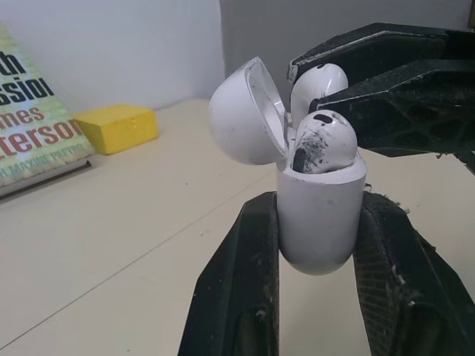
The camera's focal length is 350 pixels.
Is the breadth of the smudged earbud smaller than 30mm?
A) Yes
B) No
A
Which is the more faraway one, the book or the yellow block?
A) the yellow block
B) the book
A
